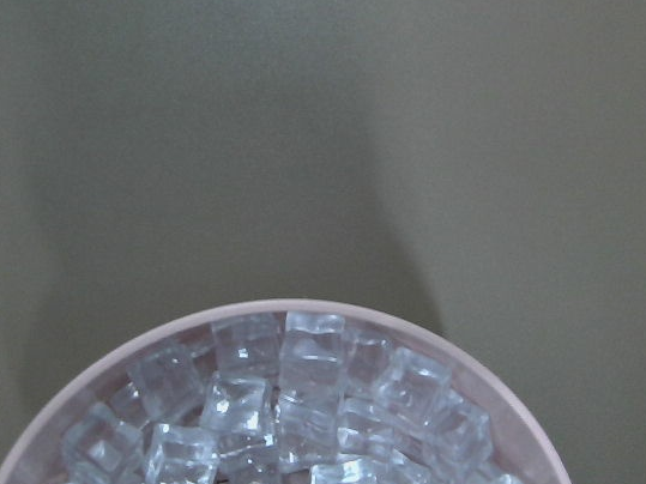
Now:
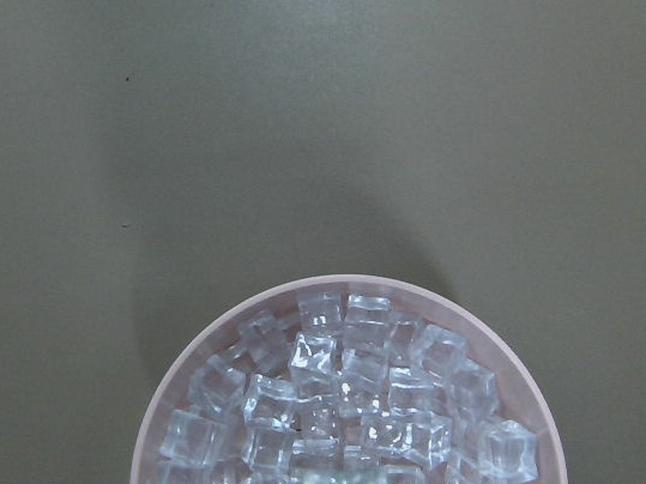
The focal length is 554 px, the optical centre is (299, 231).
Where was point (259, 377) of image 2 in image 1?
[165, 428]
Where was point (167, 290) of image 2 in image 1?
[47, 297]
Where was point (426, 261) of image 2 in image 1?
[393, 248]
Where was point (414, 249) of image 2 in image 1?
[377, 233]
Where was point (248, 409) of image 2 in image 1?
[152, 471]
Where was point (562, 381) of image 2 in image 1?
[563, 392]
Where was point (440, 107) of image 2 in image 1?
[411, 39]
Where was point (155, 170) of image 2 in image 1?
[20, 133]
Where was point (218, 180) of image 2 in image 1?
[110, 145]
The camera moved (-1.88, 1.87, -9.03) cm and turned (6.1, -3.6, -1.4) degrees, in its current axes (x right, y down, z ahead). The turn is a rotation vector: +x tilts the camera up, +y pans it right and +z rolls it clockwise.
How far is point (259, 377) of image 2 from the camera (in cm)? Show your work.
Match in image 1: (165, 428)
Lens distortion: small
Without the rotation = (165, 428) rotated by (-6.1, 3.6, 1.4) degrees = (191, 491)
Shift in y = 491 - 377 = 114 px
Pixels from centre = 491 - 231 = 260 px
Depth = (focal length * move down - pixels from centre * move ahead) / shift = (554 * 1.87 - 260 * (-9.03)) / 114 = (1035.98 - (-2347.8)) / 114 = 3383.78 / 114 = 29.7 cm
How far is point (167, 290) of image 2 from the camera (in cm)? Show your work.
Match in image 1: (47, 297)
Lens distortion: small
Without the rotation = (47, 297) rotated by (-6.1, 3.6, 1.4) degrees = (82, 350)
Shift in x = 82 - 167 = -85 px
Pixels from centre = 82 - 299 = -217 px
Depth = (focal length * move right - pixels from centre * move ahead) / shift = (554 * (-1.88) - (-217) * (-9.03)) / (-85) = (-1041.52 - 1959.51) / (-85) = -3001.03 / (-85) = 35.3 cm
